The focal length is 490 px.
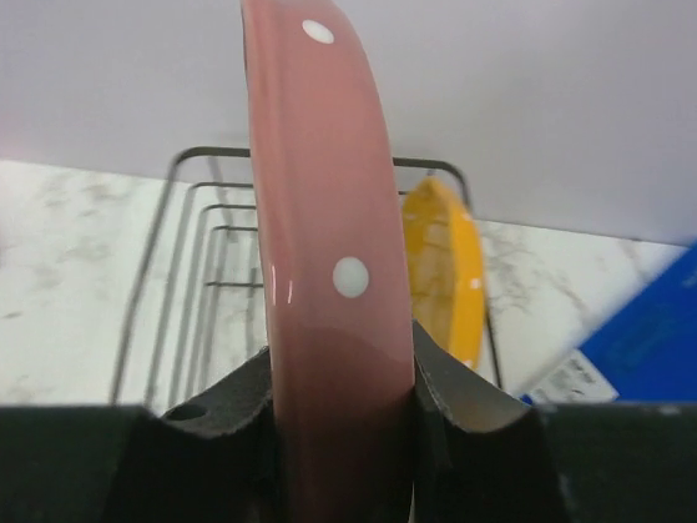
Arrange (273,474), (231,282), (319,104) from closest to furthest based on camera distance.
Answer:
(273,474), (319,104), (231,282)

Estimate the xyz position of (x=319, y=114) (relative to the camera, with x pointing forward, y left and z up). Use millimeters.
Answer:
(89, 5, 27)

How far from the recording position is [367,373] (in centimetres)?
8.4

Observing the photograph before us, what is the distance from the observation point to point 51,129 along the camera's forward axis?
477mm

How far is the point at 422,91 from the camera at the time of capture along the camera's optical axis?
1.299 ft

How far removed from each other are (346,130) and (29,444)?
0.071 meters

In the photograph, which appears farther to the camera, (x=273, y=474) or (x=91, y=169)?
(x=91, y=169)

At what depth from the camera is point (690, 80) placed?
1.185 ft

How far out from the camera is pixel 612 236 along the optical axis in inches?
21.76

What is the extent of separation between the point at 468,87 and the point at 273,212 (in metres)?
0.350

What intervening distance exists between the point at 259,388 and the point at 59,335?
0.431 meters

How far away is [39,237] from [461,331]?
42.7cm

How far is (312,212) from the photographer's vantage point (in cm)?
8.3

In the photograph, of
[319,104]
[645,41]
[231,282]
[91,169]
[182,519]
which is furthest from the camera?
[91,169]

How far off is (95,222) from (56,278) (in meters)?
0.067

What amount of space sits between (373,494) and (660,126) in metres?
0.442

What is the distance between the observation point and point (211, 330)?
1.490 ft

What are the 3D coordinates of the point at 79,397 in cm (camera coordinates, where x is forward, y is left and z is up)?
(41.6, 22.7, -11.4)

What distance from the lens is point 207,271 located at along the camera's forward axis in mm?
481

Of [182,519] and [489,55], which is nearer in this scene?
[182,519]

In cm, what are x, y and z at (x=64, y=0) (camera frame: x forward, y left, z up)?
(35.0, 20.6, 18.9)

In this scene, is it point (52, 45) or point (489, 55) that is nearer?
point (489, 55)

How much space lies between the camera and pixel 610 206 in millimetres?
507
